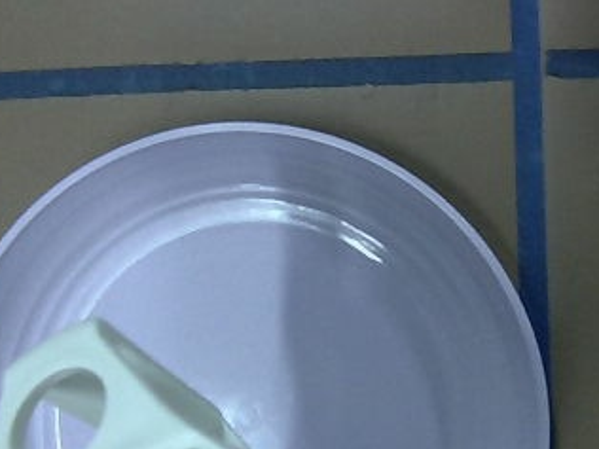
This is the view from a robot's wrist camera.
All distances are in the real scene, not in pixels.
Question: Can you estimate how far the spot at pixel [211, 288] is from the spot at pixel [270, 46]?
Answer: 8.7 centimeters

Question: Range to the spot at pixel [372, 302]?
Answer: 29.7 centimeters

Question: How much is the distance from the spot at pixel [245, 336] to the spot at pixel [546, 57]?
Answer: 14.2 centimeters

